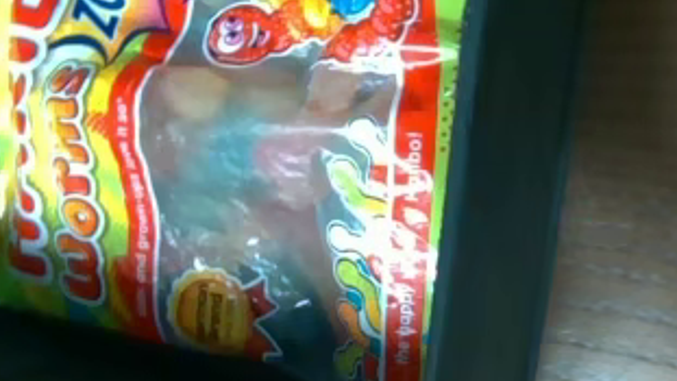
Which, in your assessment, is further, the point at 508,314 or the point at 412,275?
the point at 412,275

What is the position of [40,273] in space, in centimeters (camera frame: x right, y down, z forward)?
(-8.4, 2.4, 20.9)

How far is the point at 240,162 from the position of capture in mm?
174

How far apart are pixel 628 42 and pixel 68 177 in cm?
14.7

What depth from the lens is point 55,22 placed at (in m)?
0.20

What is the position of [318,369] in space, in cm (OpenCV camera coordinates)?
(-0.5, 4.5, 17.7)

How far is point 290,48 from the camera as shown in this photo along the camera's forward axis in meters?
0.17

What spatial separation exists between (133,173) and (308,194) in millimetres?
50

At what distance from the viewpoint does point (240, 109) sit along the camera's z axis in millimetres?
174

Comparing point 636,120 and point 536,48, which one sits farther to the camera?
point 636,120

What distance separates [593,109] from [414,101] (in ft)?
0.14

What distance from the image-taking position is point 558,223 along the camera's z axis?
0.526 ft

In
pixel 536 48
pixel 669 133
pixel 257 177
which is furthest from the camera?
pixel 257 177

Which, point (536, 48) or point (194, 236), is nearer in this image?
point (536, 48)

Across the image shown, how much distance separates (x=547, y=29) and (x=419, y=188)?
0.149 feet

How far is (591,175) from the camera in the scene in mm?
158

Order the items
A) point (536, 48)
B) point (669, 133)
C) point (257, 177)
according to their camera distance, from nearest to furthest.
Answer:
point (536, 48) → point (669, 133) → point (257, 177)

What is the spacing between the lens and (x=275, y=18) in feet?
0.57

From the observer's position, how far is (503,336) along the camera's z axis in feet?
0.43

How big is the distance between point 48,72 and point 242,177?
0.07 meters

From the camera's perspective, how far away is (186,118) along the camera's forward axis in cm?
18.0

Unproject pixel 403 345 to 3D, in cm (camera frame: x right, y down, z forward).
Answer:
(1.6, 3.7, 16.5)
